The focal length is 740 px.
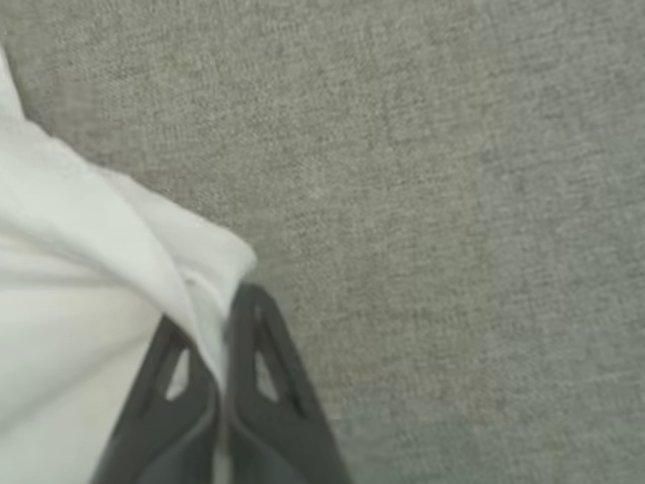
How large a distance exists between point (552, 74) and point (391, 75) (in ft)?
0.104

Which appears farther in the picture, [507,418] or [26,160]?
[507,418]

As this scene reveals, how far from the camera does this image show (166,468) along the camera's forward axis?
0.070m

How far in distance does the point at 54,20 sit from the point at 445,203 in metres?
0.097

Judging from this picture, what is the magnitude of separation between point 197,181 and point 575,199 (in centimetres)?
7.4

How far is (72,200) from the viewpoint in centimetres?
10.9

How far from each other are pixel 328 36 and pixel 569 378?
0.272ft

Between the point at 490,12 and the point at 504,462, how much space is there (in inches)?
3.55

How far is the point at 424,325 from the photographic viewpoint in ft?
0.473

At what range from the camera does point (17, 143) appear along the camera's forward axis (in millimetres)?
119

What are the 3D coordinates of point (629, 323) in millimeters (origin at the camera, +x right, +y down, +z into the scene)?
(55, 15, 145)

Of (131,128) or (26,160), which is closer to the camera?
(26,160)

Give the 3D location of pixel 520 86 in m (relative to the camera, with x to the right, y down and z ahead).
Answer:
(0.039, -0.031, 0.157)

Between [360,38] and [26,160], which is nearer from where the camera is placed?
[26,160]

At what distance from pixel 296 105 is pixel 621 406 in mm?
83

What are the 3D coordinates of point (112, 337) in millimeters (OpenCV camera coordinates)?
(-33, 15, 112)

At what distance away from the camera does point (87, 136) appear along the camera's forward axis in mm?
154

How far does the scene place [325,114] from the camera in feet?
0.509

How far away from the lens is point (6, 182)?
0.368 feet

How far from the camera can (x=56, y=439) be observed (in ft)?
0.387

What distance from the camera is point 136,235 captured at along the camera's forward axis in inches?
4.12
